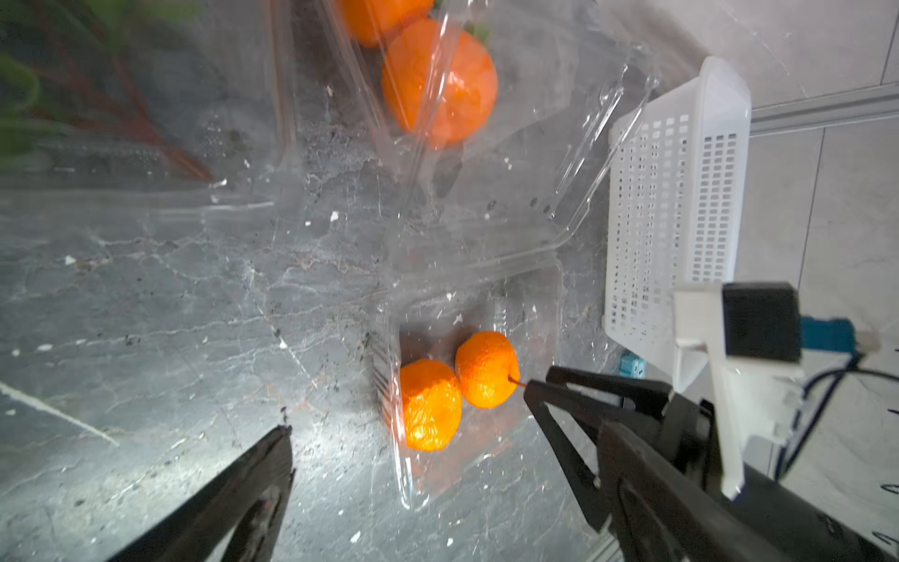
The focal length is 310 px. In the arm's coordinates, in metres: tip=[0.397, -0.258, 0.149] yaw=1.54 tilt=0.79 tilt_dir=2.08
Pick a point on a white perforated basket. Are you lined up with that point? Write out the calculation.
White perforated basket: pixel (679, 166)
Where the gripper would land if lowered vertically: (309, 340)
Offset right in the image: about 0.347 m
Offset up in the image: about 0.128 m
Image right, in the arm's axes = (cos(yaw), sin(yaw)) = (cos(1.54), sin(1.54)) = (0.031, 1.000)
Image up, in the arm's axes = (-sin(yaw), cos(yaw)) = (-1.000, 0.031)
Move = offset right * image right + offset up * image up = 0.347 * (0.031, 1.000) + 0.128 * (-1.000, 0.031) = (-0.117, 0.351) m
Goal = tip + move = (0.397, -0.258) + (-0.117, 0.351) = (0.280, 0.093) m
Distance to move = sqrt((-0.117)^2 + 0.351^2) = 0.370 m
Lined up (within 0.02 m)? 0.370 >= 0.02, so no
